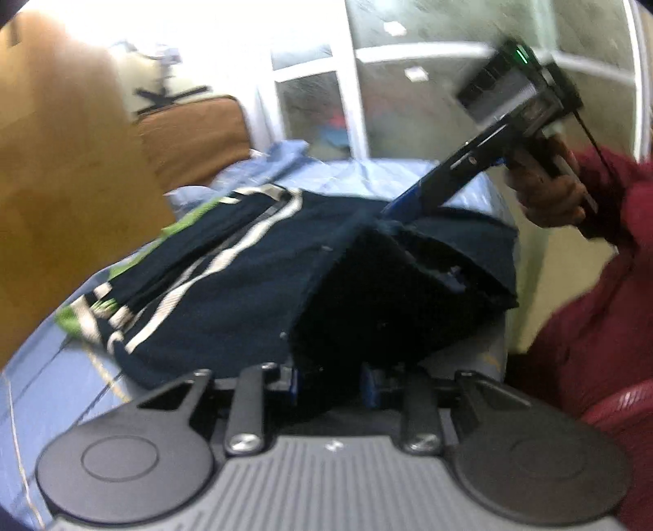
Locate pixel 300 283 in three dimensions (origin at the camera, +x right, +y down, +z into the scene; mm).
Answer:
(-29, 2, 280)

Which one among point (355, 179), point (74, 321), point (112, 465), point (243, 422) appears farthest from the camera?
point (355, 179)

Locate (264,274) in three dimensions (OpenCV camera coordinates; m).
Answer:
(-0.068, -0.007, 0.302)

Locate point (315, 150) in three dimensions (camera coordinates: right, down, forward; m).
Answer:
(-0.047, -0.362, 0.793)

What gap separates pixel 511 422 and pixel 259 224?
38.3cm

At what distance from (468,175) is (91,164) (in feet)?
1.863

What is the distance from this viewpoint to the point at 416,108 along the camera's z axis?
0.591m

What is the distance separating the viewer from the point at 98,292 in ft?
1.041

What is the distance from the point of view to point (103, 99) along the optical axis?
365mm

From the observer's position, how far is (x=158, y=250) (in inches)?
14.88

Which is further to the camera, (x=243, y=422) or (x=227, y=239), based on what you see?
(x=227, y=239)

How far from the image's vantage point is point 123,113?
41.1cm

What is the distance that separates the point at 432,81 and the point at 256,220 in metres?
0.492

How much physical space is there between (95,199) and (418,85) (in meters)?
0.687

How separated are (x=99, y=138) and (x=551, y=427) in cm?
64.3

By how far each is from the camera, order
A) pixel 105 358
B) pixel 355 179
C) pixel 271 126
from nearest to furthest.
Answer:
pixel 105 358
pixel 355 179
pixel 271 126

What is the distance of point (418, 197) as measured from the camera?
0.528 feet

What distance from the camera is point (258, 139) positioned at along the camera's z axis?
2.508 feet

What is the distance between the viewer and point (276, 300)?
0.267 meters

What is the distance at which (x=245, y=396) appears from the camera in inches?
3.19

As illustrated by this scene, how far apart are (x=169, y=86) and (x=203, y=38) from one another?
18.3 centimetres

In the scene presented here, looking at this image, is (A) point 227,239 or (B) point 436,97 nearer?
(A) point 227,239
